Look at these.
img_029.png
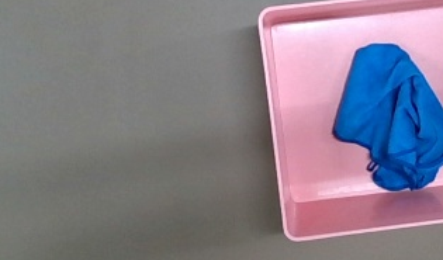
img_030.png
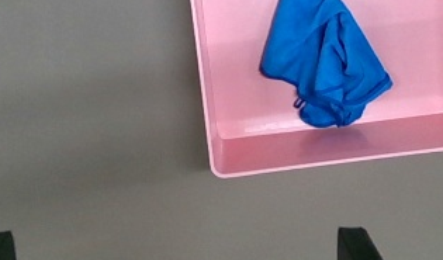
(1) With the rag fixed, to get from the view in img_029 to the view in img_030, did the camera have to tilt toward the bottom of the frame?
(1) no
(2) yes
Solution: 2
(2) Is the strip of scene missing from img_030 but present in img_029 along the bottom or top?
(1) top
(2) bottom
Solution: 1
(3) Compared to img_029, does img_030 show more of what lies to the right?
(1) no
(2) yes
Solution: 2
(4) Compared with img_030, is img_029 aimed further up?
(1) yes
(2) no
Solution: 1
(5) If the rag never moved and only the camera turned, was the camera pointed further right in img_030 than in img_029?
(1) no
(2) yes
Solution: 2
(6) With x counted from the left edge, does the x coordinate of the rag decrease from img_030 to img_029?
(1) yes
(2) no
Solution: 2
